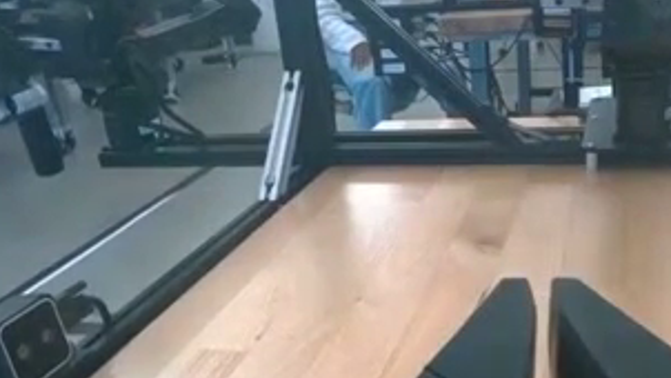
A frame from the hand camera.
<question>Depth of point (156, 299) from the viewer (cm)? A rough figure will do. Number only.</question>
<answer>55</answer>
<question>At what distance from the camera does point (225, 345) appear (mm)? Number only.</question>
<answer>488</answer>
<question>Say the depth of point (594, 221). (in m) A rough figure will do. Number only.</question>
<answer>0.58</answer>
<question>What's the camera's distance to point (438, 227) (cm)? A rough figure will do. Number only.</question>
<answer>62</answer>
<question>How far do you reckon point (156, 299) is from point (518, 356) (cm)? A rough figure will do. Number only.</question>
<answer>50</answer>
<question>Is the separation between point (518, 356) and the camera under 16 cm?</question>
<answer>Yep.</answer>
